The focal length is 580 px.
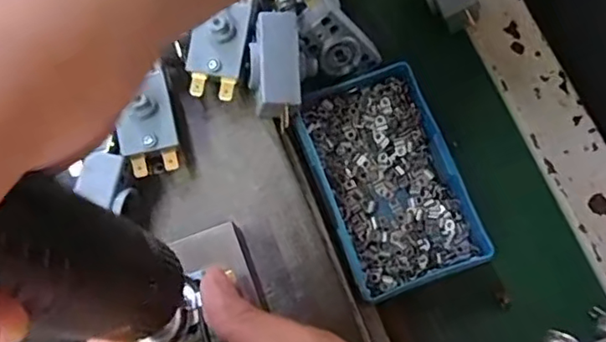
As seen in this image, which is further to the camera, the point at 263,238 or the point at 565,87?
the point at 565,87

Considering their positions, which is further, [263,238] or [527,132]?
[527,132]

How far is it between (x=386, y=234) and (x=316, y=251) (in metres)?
0.044

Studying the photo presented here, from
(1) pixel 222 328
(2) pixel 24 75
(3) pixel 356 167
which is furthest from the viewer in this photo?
(3) pixel 356 167

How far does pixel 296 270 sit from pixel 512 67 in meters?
0.175

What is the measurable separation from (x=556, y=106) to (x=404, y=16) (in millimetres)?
103

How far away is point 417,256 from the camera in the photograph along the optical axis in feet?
0.999

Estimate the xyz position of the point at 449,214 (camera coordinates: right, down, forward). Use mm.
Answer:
(79, 23, 312)

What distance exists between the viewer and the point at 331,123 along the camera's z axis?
322 mm

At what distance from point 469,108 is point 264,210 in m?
0.147

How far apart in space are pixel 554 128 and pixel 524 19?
0.227 ft

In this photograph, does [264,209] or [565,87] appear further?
[565,87]

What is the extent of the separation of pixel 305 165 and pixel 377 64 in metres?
0.072

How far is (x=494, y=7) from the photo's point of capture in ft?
1.155

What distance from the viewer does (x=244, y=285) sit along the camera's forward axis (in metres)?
0.260

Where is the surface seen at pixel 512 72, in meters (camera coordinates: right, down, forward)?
(0.122, -0.057, 0.339)

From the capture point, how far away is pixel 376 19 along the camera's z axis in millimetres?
350

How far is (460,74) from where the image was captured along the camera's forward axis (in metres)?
0.361

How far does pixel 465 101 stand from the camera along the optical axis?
0.357 meters

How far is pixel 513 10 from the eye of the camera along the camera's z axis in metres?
0.349

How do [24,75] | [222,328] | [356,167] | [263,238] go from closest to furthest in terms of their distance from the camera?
[24,75]
[222,328]
[263,238]
[356,167]

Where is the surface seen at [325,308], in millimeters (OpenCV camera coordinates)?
(11, 66, 281)

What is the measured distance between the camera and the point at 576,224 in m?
0.314
